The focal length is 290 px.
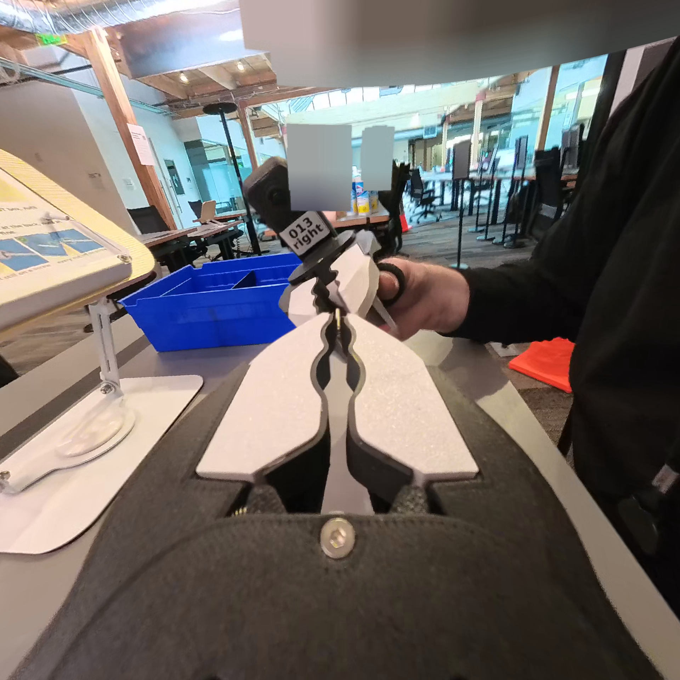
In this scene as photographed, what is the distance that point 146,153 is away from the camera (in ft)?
12.05

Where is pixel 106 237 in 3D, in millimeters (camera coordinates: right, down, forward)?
(-272, -120, 333)

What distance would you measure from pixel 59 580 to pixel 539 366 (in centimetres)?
171.5

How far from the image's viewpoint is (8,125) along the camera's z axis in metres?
4.56

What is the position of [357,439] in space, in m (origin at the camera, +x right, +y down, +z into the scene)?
(0.004, 0.025, 0.070)

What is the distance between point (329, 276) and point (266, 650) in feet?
0.73

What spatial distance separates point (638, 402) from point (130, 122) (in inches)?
198.85

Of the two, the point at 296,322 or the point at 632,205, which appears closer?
the point at 296,322

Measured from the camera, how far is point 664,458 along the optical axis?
0.563 ft

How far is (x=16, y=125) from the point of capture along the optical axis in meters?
4.56

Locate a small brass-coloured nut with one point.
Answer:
(338, 317)

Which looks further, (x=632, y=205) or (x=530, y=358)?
(x=530, y=358)

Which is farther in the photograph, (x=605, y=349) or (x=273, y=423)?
(x=605, y=349)

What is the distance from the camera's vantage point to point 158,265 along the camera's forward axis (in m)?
3.09

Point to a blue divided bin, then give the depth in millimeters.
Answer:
[220, 312], 444 millimeters

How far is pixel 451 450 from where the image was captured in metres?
0.07

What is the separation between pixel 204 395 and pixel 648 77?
1.827ft

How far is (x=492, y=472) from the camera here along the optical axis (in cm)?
6.3

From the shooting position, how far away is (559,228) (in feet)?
1.13

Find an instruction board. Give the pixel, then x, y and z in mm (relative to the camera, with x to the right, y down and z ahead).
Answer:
(55, 239), at (-298, -105, 298)

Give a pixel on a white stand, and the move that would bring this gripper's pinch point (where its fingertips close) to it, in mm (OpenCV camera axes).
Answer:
(110,423), offset (-268, 108, 191)
